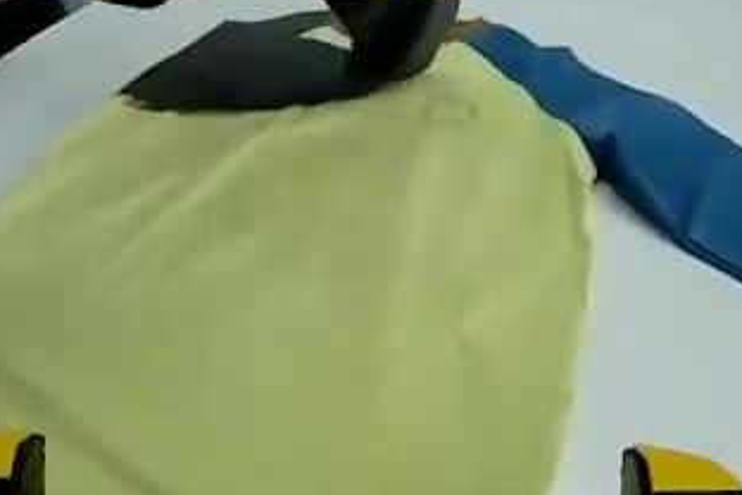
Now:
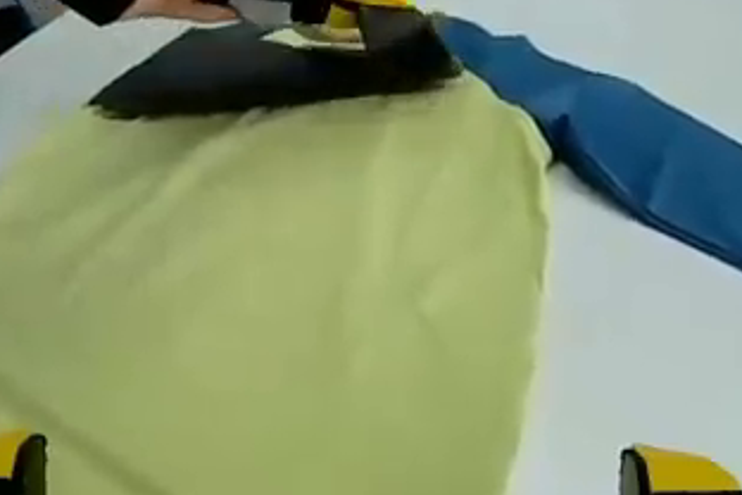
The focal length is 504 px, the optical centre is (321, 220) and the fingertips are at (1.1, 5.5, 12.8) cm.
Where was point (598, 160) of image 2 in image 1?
[642, 182]
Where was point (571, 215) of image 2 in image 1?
[615, 237]
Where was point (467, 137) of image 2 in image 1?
[511, 150]
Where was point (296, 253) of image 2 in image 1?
[331, 262]
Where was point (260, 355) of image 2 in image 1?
[289, 367]
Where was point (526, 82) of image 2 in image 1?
[571, 96]
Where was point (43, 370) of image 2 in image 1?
[61, 368]
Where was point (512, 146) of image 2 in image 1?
[557, 162]
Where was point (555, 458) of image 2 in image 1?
[591, 490]
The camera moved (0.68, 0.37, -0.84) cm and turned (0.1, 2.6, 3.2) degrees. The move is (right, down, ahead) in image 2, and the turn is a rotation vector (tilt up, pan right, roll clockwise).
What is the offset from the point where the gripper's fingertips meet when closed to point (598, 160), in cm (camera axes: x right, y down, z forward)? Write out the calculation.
Same point in image 1: (642, 182)
Lens distortion: too large to triangulate
Estimated depth ≈ 23.1 cm
Right of the camera ≈ 14.3 cm
Down from the camera ≈ -3.1 cm
Offset = (right, down, depth) − fingertips = (14.3, -3.1, 23.1) − (1.1, 5.5, 12.8) = (13.2, -8.6, 10.3) cm
If I closed now, would that point be between the fingertips? no
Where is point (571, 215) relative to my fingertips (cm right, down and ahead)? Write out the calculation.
Same point in image 1: (615, 237)
Lens distortion: too large to triangulate
Estimated depth ≈ 22.2 cm
Right of the camera ≈ 12.1 cm
Down from the camera ≈ -0.3 cm
Offset = (right, down, depth) − fingertips = (12.1, -0.3, 22.2) − (1.1, 5.5, 12.8) = (11.0, -5.8, 9.4) cm
If I closed now, would that point be between the fingertips? no
